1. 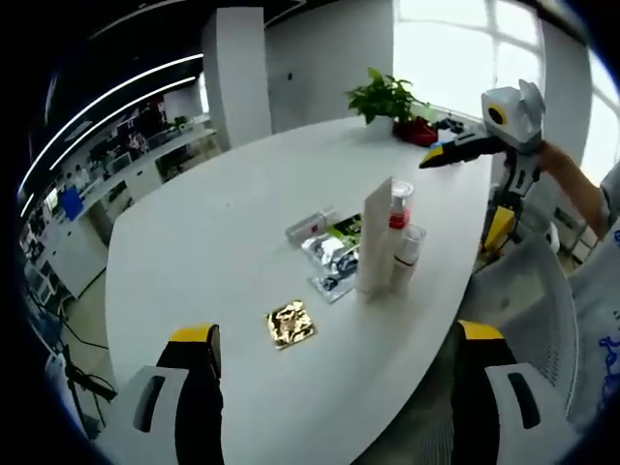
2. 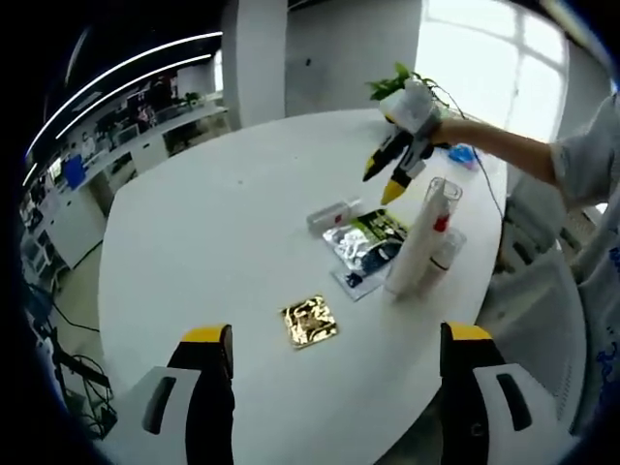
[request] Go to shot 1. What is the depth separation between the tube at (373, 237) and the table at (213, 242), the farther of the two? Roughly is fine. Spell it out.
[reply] Two hundred eight millimetres.
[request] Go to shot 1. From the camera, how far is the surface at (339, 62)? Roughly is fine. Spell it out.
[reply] One thousand eight hundred thirty-three millimetres.
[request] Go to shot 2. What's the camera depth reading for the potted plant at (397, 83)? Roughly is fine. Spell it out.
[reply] Seven hundred thirty-two millimetres.
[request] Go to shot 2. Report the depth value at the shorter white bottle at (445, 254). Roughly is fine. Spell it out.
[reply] Two hundred twelve millimetres.
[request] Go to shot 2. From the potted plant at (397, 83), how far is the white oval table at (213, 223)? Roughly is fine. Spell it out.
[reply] Nine hundred seventy-five millimetres.
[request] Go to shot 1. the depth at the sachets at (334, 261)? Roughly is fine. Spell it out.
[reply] Three hundred fifty-five millimetres.
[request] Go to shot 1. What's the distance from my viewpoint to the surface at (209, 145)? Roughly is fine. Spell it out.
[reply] Two thousand eight hundred sixty-one millimetres.
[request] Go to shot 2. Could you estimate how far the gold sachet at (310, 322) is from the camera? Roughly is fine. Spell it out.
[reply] Two hundred fifty-four millimetres.
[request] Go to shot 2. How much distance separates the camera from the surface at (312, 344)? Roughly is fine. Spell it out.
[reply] Two hundred thirty-three millimetres.
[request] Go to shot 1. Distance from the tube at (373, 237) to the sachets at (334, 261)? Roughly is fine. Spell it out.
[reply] One hundred sixty-three millimetres.
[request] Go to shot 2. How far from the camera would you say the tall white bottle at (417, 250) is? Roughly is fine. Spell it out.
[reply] One hundred eighty-seven millimetres.
